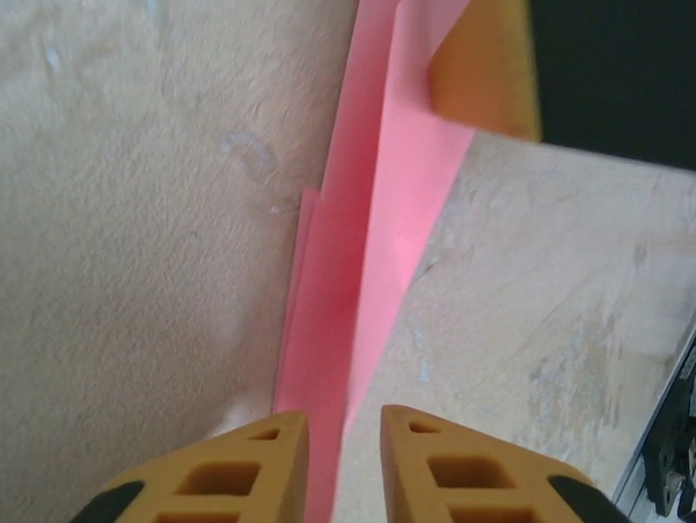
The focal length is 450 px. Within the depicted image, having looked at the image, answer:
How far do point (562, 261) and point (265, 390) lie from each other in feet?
0.527

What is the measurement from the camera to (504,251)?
0.176 meters

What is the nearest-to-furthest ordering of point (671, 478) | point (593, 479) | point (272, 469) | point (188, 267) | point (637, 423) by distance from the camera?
point (272, 469), point (188, 267), point (593, 479), point (637, 423), point (671, 478)

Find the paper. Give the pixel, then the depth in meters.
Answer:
(365, 276), 0.123 meters

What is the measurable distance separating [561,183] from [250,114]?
157mm

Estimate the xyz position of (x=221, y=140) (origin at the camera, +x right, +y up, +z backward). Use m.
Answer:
(-0.027, 0.026, -0.096)

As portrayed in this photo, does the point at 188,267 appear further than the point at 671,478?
No

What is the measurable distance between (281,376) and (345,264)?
0.032 metres

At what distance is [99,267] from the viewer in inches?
3.23

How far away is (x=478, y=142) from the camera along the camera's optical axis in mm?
160

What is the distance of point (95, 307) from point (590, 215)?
0.226 metres

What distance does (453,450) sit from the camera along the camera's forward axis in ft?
0.235

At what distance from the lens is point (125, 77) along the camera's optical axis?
0.271ft

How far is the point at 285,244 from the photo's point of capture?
10.9 centimetres

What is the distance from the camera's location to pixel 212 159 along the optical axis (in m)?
0.095

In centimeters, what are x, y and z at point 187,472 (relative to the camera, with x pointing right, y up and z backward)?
(-2.4, -3.2, -6.7)

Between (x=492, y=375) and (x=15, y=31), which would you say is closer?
(x=15, y=31)

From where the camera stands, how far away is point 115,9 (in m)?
0.081
